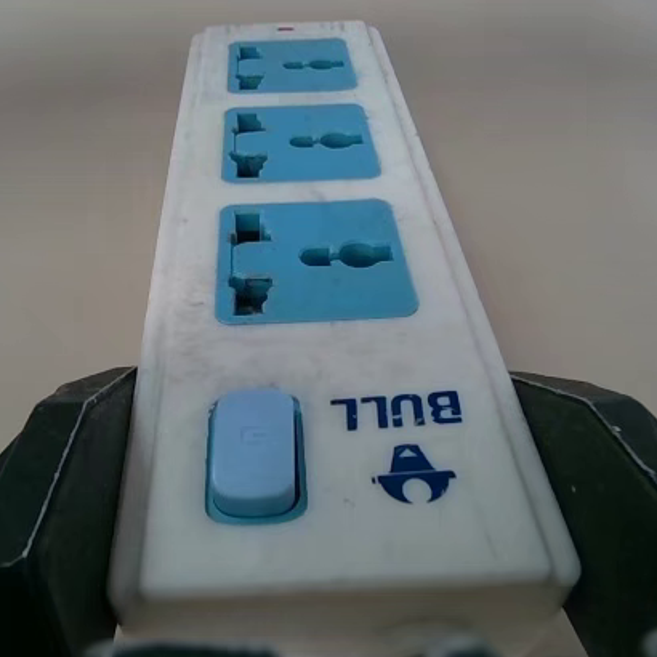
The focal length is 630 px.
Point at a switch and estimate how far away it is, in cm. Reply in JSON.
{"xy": [252, 462], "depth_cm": 7.7}
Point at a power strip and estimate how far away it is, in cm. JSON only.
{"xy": [337, 497], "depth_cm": 7.7}
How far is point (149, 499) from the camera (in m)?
0.077
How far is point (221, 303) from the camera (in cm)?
10.1
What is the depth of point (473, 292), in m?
0.102
